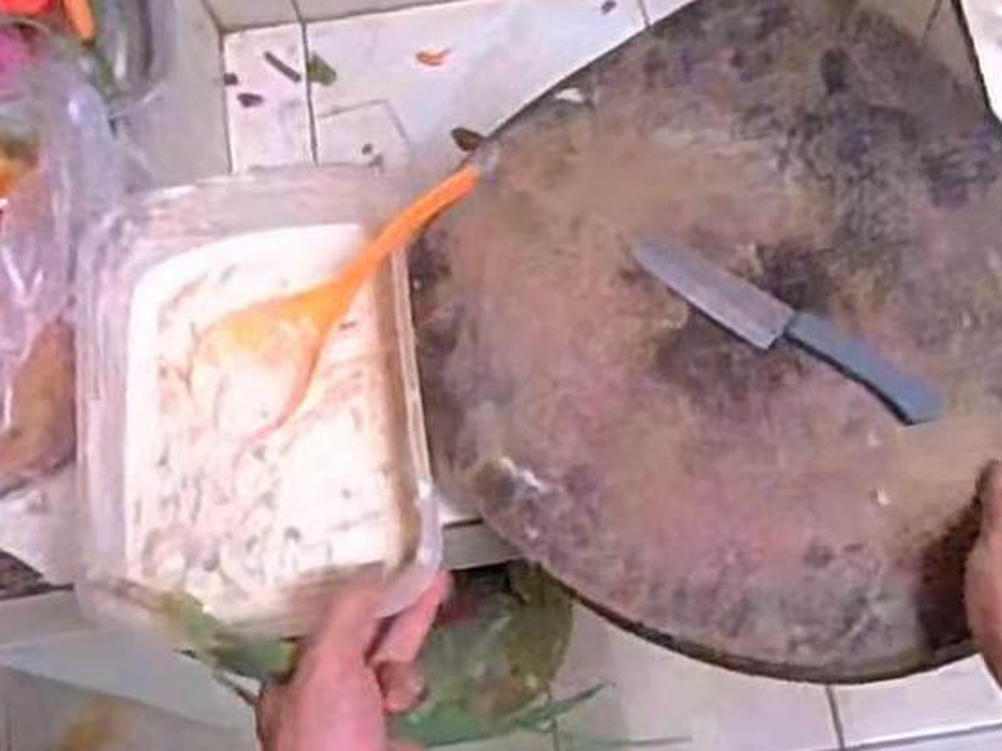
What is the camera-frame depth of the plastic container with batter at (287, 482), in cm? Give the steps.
Opposite edges: (264, 169), (264, 634)
Actual size across the view ≈ 24.4 cm
Size in pixels = 634 − 169 = 465 px
Focal length ≈ 1310 px
Depth = focal length × actual size / size in pixels = 1310 × 24.4 / 465 = 68.7 cm
